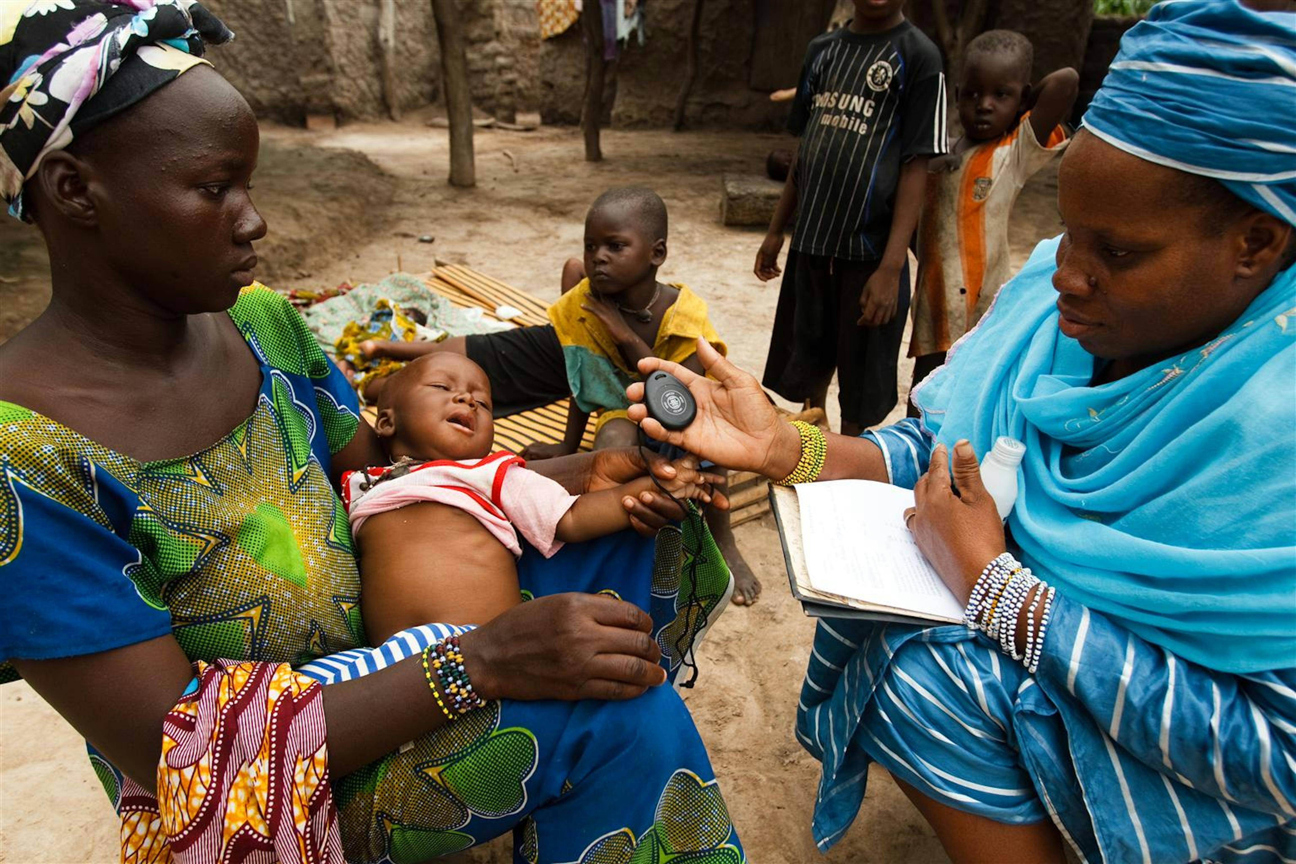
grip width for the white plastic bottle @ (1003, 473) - 0.034 m
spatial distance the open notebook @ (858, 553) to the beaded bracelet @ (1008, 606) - 0.148 m
